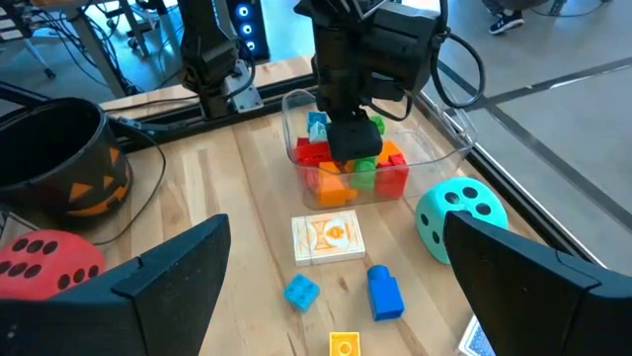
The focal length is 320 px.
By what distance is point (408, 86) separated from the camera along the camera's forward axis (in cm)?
31.2

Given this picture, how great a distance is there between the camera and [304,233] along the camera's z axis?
1.433 ft

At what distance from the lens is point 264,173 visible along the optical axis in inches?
21.16

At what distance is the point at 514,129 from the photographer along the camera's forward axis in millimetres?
1827

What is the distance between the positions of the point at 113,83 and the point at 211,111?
1.225m

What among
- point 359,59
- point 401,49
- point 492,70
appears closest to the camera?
point 401,49

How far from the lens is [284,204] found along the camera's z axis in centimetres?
49.5

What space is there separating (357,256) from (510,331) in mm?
353

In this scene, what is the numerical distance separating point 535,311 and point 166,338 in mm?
80

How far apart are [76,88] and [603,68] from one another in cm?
369.0

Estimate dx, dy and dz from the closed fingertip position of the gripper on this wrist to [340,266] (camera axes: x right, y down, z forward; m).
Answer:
(0.023, 0.101, 0.314)

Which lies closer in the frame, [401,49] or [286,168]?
[401,49]

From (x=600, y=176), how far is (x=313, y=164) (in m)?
1.802

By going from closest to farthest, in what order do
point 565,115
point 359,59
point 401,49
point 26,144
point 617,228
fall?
point 401,49 → point 359,59 → point 26,144 → point 617,228 → point 565,115

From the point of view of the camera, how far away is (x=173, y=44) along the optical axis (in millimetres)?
2611

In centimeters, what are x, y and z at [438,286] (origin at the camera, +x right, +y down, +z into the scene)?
(15.5, 13.8, 39.9)

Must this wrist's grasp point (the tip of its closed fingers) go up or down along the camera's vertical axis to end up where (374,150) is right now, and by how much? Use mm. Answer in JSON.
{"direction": "up", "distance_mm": 48}

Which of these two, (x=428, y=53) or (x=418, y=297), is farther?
(x=418, y=297)

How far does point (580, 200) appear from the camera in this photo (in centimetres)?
149.6

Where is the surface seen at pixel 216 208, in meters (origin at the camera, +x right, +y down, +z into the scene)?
(-0.150, 0.050, 0.496)

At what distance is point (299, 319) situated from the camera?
382mm

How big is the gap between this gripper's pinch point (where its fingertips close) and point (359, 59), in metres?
0.264

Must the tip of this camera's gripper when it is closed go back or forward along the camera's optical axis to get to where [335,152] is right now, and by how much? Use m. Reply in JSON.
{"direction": "forward", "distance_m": 0.287}

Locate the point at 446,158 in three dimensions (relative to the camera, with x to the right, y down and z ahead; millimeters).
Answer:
(182, -23, 440)

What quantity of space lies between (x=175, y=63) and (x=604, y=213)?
9.017 feet

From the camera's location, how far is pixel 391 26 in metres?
0.299
